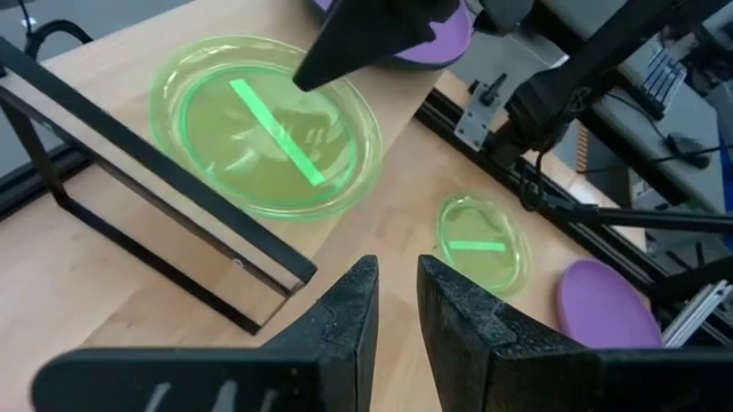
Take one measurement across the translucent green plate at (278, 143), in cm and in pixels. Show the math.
Real span ~ 16.2 cm
Edge pixels: (170, 61), (365, 193)
Span in the image = sqrt((365 - 170)**2 + (193 - 61)**2) = 235 px
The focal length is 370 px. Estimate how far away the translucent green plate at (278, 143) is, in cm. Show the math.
Distance from the camera = focal length * real span / span in the image = 370 * 16.2 / 235 = 25.5 cm
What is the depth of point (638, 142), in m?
0.76
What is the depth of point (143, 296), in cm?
30.4
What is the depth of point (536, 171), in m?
0.60
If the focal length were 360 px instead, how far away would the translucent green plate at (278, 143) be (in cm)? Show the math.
Distance from the camera = focal length * real span / span in the image = 360 * 16.2 / 235 = 24.8 cm
